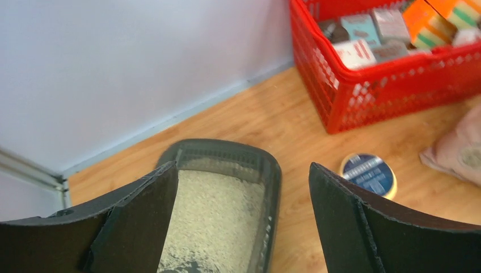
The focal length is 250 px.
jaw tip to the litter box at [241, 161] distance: 0.355 m
